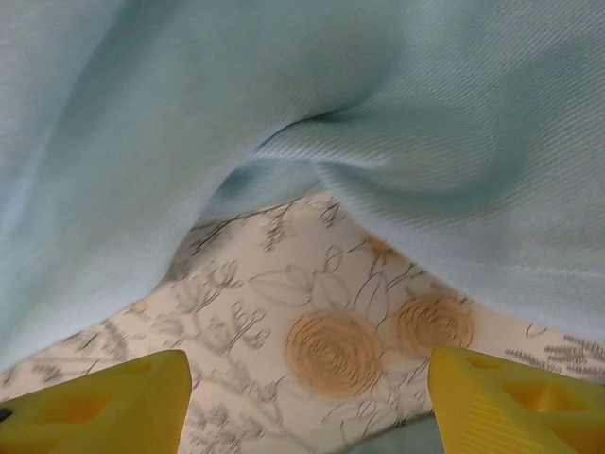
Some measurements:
Question: Give me the range from the camera to the surface at 329,283. Use millimetres.
Answer: 142 millimeters.

Question: Give me the range from the camera to the surface at 168,279. Use millimetres.
Answer: 160 millimeters.

Question: Give me the range from the camera to the surface at 311,93. Use millimetres.
Answer: 117 millimeters.

Question: Give me the range from the camera to the surface at 292,312. Use millimetres.
Answer: 148 millimeters.

